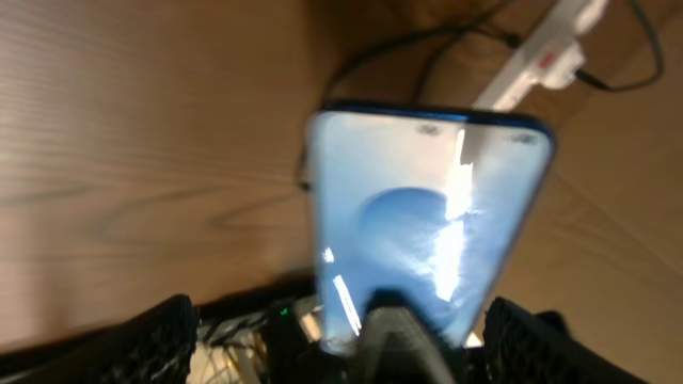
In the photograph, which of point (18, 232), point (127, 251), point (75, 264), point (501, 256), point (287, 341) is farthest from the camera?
point (287, 341)

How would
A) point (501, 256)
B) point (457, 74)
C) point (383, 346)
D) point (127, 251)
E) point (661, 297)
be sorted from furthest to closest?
1. point (661, 297)
2. point (457, 74)
3. point (127, 251)
4. point (383, 346)
5. point (501, 256)

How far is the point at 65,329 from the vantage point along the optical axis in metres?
0.311

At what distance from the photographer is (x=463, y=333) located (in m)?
0.161

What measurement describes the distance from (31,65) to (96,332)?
0.288 meters

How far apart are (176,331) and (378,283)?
0.283 ft

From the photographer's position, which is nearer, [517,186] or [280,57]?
[517,186]

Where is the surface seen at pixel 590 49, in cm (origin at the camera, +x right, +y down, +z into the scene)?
(37.5, -21.8, 52.2)

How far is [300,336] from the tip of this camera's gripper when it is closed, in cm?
41.5

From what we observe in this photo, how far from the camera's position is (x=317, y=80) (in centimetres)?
26.5

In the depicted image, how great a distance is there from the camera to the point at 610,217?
2.201 feet

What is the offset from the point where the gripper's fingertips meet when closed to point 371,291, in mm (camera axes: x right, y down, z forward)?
(13, 10, 59)

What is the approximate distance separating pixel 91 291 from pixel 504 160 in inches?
13.41

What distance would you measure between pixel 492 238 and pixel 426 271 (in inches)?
1.19

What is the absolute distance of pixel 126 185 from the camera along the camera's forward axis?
23.7 cm

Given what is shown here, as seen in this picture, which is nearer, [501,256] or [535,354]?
[535,354]

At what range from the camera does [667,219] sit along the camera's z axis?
0.613 m

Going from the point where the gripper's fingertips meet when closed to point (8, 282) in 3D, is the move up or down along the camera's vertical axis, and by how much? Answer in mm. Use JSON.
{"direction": "down", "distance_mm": 29}

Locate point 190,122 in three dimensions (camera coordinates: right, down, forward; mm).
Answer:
(-102, -47, 229)

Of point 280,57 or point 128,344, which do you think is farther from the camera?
point 280,57

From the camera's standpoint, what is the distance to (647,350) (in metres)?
0.627

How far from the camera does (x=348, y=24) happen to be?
24.2 centimetres

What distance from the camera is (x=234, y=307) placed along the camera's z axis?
0.454 metres

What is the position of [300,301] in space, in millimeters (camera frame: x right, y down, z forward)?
(-68, 169, 538)

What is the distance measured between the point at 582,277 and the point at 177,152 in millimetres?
781

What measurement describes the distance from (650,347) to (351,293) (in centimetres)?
76.2

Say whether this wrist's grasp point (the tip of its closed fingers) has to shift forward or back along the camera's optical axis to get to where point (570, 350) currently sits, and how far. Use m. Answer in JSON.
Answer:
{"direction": "back", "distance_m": 0.031}
